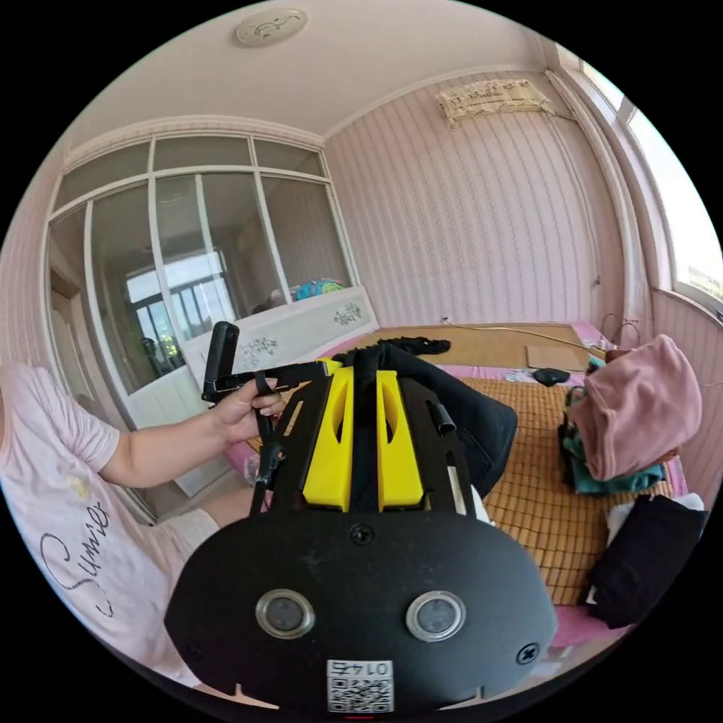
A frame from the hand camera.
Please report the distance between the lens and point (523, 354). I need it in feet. Somewhere near 2.8 ft.
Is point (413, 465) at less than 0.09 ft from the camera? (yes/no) no
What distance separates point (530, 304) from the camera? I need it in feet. Point (530, 304) sits about 4.0 ft away.
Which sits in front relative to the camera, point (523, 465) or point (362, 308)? Point (523, 465), it seems.
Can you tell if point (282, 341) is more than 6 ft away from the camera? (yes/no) no
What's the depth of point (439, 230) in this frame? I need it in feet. Depth: 4.6 ft.
